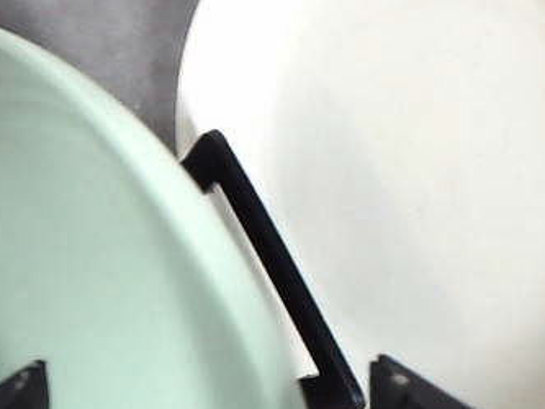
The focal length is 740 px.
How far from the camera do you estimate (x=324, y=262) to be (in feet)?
0.93

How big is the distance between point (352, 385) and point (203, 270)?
0.378ft

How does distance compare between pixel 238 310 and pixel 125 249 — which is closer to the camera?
pixel 238 310

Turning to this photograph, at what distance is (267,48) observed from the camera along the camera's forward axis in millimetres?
265

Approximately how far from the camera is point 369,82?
25.2 centimetres

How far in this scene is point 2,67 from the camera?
16.0cm

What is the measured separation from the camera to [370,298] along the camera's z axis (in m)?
0.28

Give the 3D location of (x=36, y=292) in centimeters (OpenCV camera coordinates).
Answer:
(-6.4, 2.4, 19.6)

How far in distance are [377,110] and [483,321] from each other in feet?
0.25

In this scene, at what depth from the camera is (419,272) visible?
0.26 m

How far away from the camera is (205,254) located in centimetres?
13.5

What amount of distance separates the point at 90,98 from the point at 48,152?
3.8cm

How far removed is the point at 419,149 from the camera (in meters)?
0.25

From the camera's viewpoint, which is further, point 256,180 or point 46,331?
point 256,180

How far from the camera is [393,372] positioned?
124mm

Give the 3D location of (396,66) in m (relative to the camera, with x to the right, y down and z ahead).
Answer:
(0.039, -0.044, 0.244)

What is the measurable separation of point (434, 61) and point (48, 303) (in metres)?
0.14

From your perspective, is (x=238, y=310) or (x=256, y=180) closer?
(x=238, y=310)

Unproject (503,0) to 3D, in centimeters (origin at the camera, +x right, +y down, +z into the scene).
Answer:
(6.3, -5.6, 21.5)

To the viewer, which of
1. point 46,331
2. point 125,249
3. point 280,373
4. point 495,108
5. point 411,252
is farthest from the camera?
point 411,252

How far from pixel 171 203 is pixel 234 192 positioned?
10.9 centimetres

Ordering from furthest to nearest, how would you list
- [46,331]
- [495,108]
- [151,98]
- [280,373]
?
[151,98]
[495,108]
[46,331]
[280,373]

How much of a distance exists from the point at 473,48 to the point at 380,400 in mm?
133
